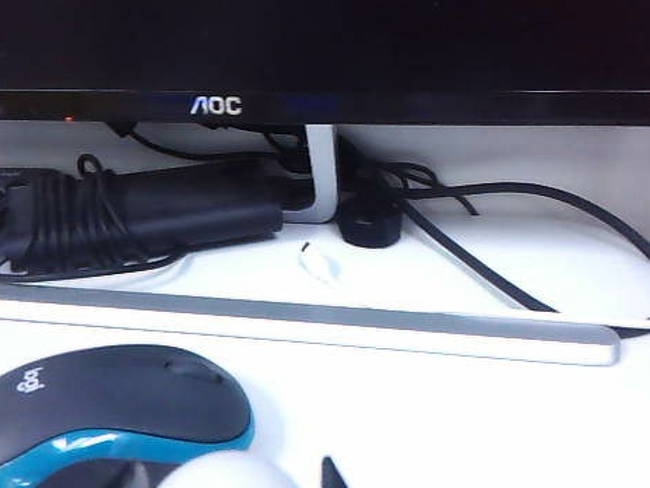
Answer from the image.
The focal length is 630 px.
Query: In this picture, how far from the camera is the surface at x=115, y=6, in inches?
Result: 10.8in
Query: distance from camera to the surface at x=380, y=13, in inches?
Result: 10.4in
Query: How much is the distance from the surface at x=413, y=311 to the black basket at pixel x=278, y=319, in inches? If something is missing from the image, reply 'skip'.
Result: skip
Query: Where in the image can you see the blue-and-black mouse? If something is missing from the image, reply 'skip'.
Result: x=92, y=434
